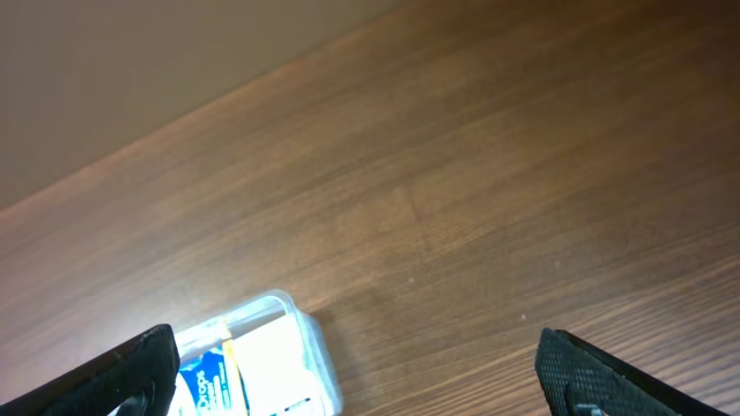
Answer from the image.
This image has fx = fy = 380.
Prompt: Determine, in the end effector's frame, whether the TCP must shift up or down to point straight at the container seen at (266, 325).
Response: down

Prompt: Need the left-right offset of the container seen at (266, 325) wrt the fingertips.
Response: 10.7 centimetres to the left

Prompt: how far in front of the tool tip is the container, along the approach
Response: 23.5 centimetres

